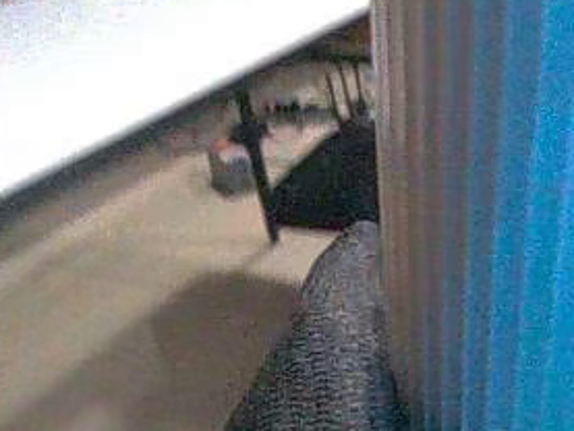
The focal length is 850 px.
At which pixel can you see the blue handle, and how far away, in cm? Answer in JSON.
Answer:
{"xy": [552, 125], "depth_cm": 5.3}

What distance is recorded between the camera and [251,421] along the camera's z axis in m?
0.068

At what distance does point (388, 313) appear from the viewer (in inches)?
2.75

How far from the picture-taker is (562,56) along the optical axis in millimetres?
52

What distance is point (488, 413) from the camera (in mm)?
64

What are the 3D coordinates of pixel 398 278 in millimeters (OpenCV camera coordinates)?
(9, 5, 66)

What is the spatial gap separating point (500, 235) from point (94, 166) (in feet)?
2.384

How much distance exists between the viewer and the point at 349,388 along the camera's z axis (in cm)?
6.8

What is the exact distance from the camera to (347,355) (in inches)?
2.82

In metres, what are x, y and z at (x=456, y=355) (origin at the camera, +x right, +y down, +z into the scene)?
(0.013, 0.011, 0.063)

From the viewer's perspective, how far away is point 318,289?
8.0 cm

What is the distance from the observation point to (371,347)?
0.073 metres
